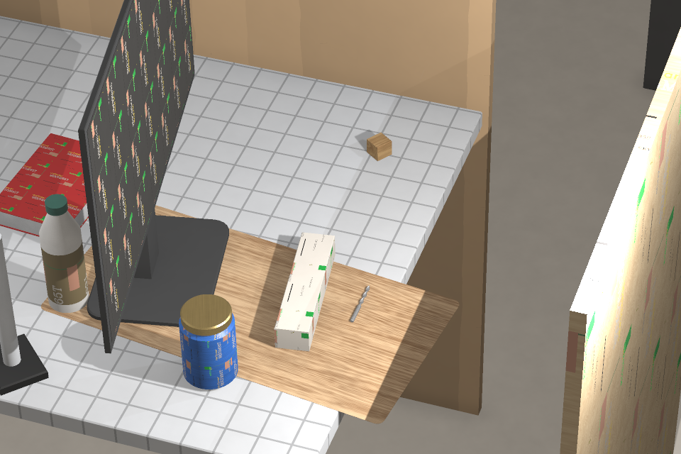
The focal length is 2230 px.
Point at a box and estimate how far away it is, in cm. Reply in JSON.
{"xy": [305, 291], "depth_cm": 305.0}
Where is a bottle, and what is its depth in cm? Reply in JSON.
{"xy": [63, 257], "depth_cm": 301.4}
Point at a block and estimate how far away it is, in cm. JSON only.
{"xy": [379, 146], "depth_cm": 330.2}
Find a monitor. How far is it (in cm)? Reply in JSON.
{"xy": [135, 172], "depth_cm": 290.1}
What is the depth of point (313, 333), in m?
3.039
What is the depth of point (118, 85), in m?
2.759
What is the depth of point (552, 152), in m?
4.370
